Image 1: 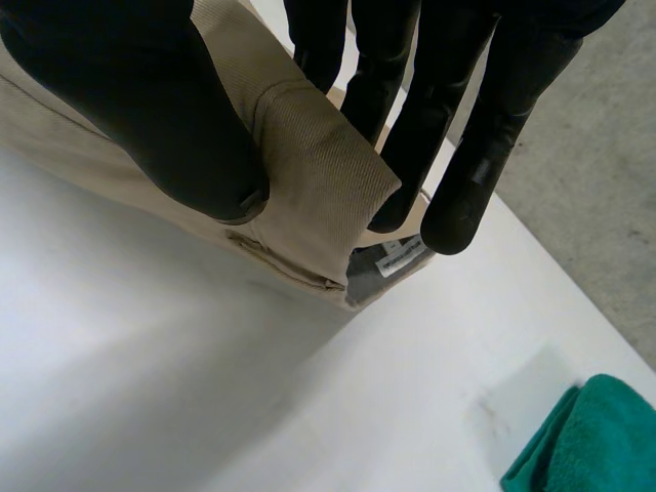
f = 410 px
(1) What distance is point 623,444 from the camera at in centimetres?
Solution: 33.7
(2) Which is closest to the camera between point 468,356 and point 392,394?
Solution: point 392,394
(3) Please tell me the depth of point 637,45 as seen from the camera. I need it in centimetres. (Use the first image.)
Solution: 51.2
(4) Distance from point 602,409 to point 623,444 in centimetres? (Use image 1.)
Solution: 3.3
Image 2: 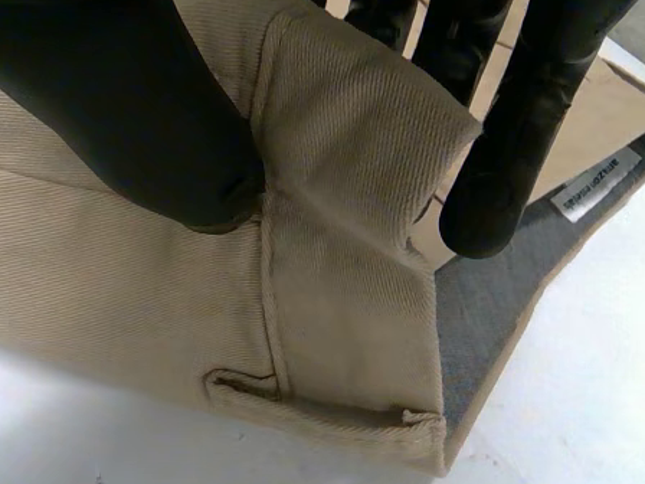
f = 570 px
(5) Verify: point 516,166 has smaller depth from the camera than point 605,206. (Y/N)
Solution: Y
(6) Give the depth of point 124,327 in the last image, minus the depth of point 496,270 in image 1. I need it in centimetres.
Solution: -37.0
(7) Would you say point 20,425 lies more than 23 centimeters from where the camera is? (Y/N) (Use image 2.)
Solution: N
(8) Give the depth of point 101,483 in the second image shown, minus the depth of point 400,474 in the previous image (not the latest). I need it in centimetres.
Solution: -13.7
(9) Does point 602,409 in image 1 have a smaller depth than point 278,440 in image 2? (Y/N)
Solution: N
